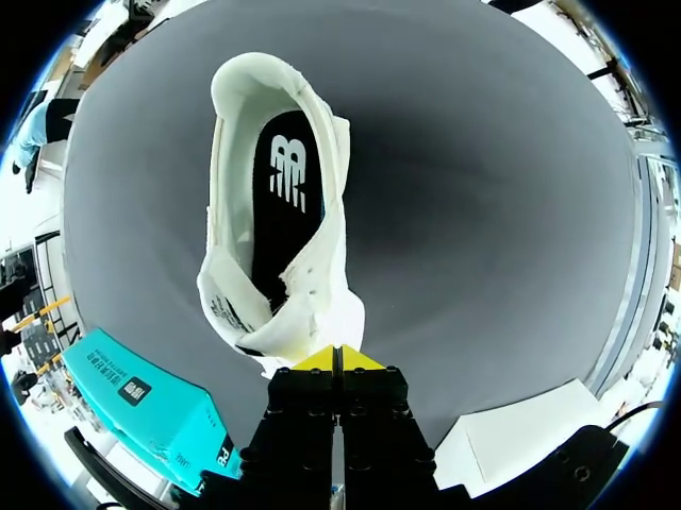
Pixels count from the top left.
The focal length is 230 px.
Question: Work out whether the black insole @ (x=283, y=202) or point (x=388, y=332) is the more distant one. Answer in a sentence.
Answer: Comparing the black insole @ (x=283, y=202) with point (x=388, y=332), the object at greater depth is point (x=388, y=332).

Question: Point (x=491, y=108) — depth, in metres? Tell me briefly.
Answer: By my estimate, point (x=491, y=108) is 0.159 m from the camera.

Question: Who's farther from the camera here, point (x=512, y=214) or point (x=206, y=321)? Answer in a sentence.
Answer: Of point (x=512, y=214) and point (x=206, y=321), the one with the larger depth is point (x=206, y=321).

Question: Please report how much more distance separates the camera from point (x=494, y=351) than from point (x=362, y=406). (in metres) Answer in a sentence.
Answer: How much farther point (x=494, y=351) is than point (x=362, y=406) from the camera: 0.153 m.

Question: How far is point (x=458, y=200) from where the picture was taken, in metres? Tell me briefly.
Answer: The camera is separated from point (x=458, y=200) by 0.186 m.

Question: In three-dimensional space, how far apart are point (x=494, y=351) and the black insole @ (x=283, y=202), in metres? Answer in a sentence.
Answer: The straight-line distance between point (x=494, y=351) and the black insole @ (x=283, y=202) is 0.294 m.

